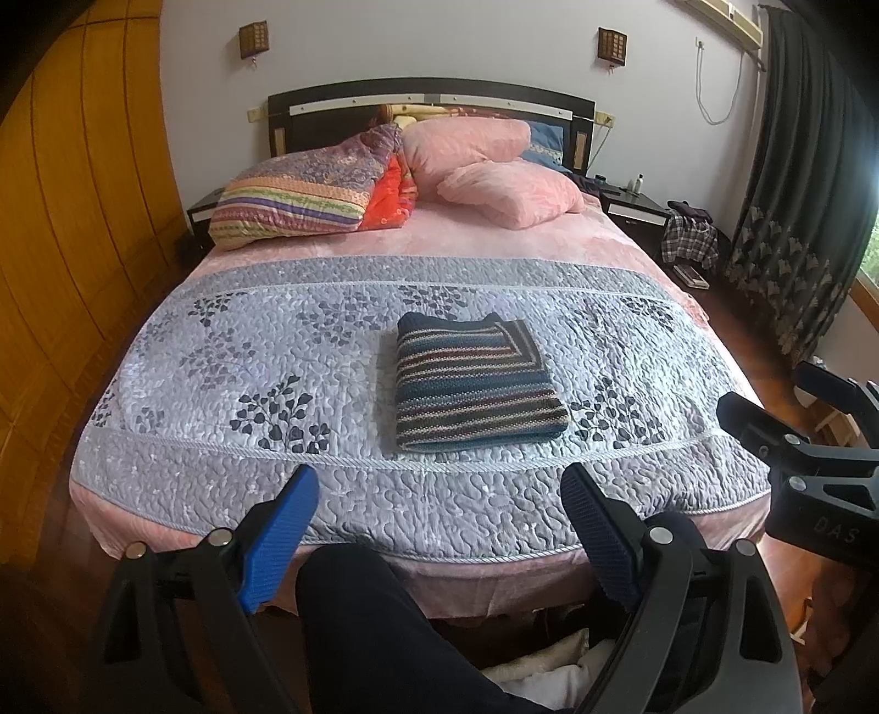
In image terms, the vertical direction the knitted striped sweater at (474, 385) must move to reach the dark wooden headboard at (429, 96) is up.
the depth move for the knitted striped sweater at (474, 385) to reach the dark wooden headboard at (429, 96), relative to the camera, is farther
